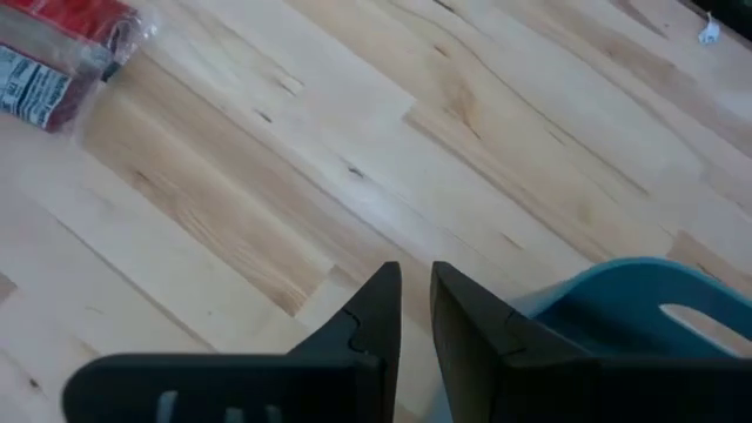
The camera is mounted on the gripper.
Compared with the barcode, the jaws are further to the right in the image.
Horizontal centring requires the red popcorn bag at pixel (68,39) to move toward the right.
